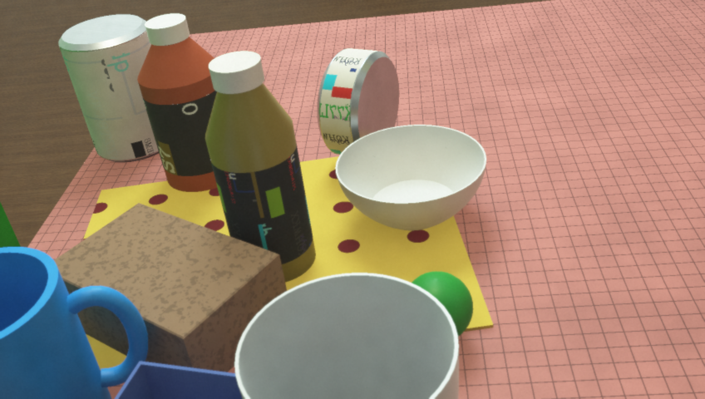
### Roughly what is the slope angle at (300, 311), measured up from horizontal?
89°.

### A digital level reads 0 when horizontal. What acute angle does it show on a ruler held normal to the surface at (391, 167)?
40°.

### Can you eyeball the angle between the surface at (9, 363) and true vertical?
0°.

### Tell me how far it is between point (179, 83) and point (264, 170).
0.14 metres.

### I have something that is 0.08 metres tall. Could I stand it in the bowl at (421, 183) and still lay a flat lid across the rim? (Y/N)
N.

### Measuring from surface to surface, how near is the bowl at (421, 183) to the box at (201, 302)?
0.08 metres.

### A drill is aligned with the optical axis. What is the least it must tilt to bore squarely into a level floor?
57°.

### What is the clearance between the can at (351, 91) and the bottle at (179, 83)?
0.07 metres.

